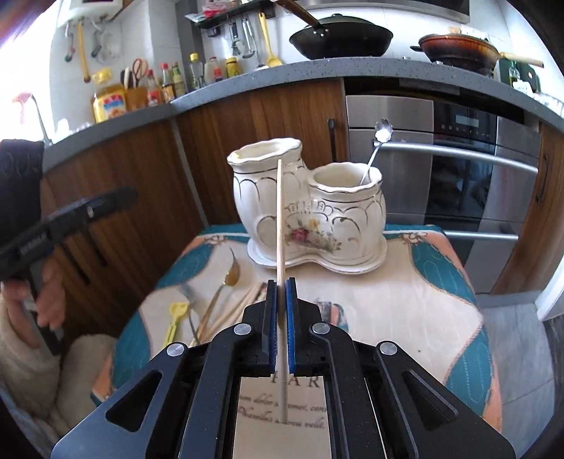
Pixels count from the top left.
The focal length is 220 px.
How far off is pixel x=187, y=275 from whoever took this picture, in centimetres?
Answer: 29.9 cm
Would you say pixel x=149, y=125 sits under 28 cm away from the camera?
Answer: no
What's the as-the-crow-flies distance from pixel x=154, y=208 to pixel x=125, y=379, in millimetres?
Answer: 452 mm
